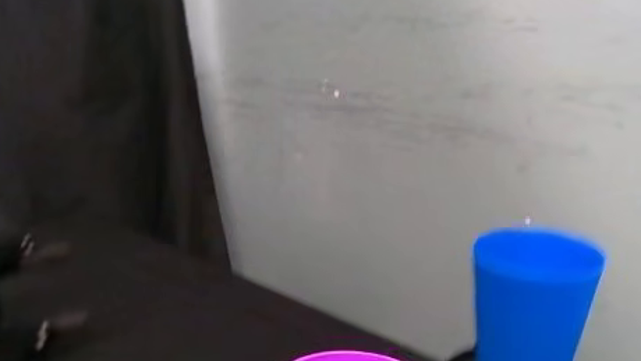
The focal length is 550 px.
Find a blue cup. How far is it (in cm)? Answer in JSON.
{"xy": [528, 286], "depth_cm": 25.2}
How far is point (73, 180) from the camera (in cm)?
88.5
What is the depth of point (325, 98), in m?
0.880
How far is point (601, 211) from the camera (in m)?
0.647
